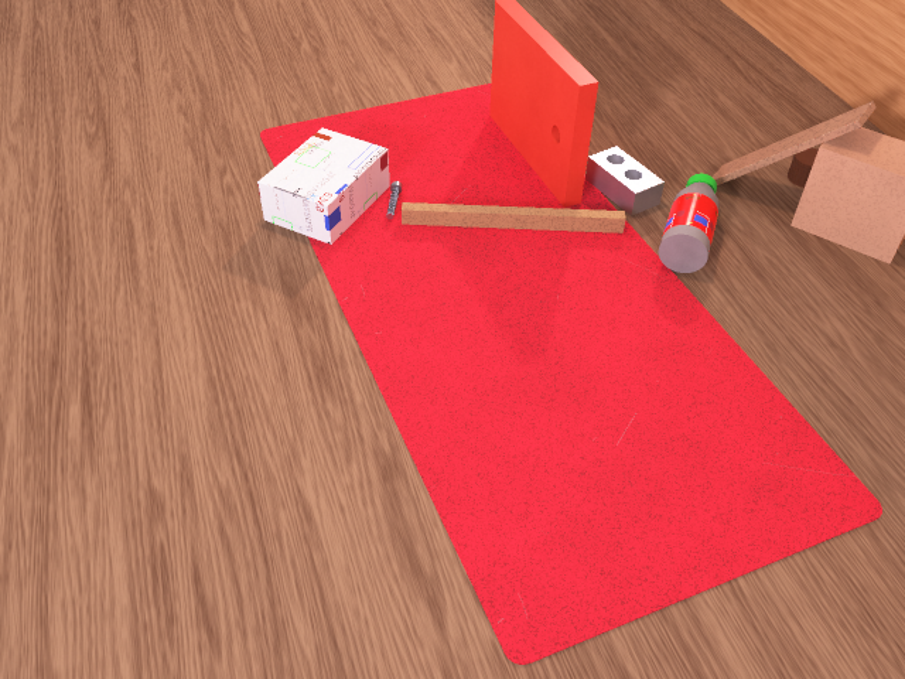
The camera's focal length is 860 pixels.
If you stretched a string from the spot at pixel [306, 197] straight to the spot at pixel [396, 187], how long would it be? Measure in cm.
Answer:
11 centimeters.
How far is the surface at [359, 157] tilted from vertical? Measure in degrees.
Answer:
90 degrees.
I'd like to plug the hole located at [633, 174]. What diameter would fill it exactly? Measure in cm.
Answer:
2 centimeters.
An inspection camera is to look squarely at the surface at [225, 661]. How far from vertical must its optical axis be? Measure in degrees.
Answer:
0 degrees.
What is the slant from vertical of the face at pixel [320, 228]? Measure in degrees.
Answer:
0 degrees.
